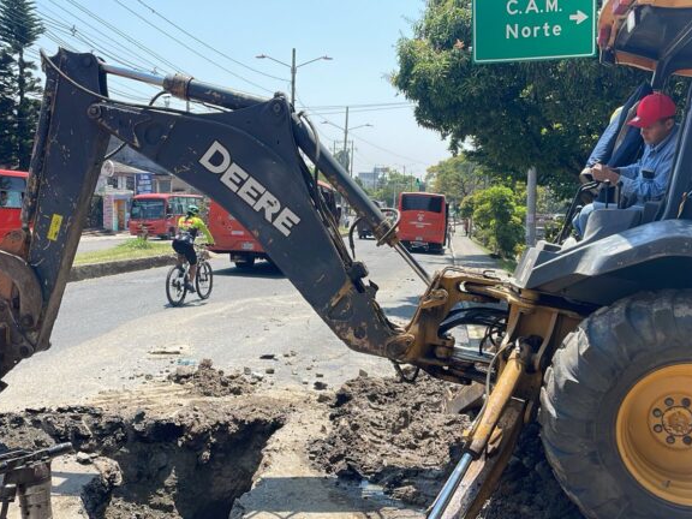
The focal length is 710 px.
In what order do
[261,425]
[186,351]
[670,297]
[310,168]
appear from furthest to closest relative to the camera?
[186,351]
[261,425]
[310,168]
[670,297]

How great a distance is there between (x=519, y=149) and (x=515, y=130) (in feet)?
1.45

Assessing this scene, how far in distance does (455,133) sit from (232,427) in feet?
30.2

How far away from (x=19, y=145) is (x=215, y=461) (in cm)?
3992

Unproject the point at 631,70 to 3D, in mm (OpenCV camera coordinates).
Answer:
(4207, -2791, 10642)

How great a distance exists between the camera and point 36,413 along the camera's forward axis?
5.30m

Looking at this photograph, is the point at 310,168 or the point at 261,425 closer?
the point at 310,168

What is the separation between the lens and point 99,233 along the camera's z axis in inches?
1700

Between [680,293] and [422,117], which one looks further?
[422,117]

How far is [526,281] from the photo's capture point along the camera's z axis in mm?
3758

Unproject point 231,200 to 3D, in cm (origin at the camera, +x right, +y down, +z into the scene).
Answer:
(-70, -36, 435)

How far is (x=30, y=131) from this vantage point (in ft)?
133

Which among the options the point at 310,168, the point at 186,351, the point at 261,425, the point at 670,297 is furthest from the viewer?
the point at 186,351

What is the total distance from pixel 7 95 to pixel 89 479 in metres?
41.3

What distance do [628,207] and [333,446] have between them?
246 cm

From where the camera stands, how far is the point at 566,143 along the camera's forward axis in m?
12.9

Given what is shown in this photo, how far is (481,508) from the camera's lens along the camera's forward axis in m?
3.55

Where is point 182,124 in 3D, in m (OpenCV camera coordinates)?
(-1.01, -0.83, 4.37)

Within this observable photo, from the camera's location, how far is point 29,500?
120 inches

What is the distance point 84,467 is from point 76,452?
297mm

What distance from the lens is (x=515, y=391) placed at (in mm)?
3717

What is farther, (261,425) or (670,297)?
(261,425)

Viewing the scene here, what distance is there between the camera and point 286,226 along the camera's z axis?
429 cm
